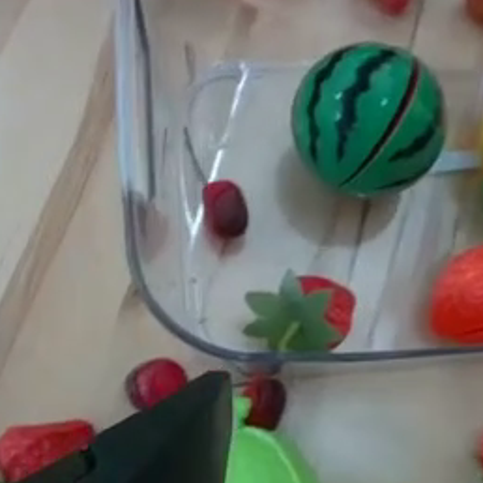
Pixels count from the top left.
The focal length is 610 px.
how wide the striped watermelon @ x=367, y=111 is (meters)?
0.059
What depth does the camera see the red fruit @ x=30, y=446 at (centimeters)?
20.2
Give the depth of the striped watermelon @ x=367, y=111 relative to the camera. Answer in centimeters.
22.4
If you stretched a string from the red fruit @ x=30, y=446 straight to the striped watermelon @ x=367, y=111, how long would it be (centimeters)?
16.6
